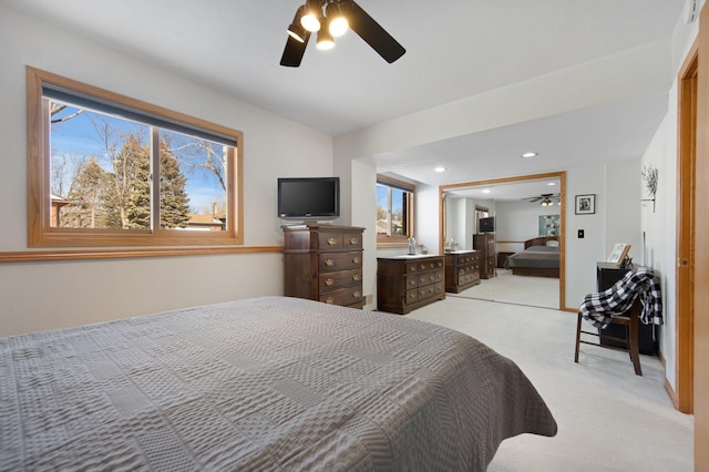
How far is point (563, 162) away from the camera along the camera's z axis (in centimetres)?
401

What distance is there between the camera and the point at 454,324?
3.65 meters

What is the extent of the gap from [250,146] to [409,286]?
8.97ft

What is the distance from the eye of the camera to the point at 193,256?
2.56 metres

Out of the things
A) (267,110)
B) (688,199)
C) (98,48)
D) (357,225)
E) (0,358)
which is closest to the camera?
(0,358)

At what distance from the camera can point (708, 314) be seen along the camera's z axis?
108 centimetres

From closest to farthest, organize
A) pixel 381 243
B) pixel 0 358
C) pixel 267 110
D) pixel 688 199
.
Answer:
pixel 0 358
pixel 688 199
pixel 267 110
pixel 381 243

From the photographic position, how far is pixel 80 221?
6.92ft

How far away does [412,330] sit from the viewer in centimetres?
117

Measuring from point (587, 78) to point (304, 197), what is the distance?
8.82ft

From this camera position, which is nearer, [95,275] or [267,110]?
[95,275]

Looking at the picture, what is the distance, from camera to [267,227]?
319cm

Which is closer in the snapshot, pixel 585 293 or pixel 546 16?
pixel 546 16

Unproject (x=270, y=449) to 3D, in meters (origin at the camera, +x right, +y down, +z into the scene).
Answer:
(-0.14, 0.37, 0.51)

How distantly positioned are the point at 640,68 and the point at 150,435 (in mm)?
3342

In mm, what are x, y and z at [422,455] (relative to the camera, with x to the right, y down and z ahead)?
(152, 491, 658)

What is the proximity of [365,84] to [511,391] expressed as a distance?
2554mm

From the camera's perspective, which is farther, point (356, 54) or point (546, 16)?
point (356, 54)

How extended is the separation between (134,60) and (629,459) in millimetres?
3977

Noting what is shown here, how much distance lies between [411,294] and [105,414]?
392 centimetres

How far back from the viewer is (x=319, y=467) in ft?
1.61

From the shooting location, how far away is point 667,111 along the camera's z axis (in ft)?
7.70

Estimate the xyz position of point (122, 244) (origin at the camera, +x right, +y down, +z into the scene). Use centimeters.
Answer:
(-173, 6, 220)
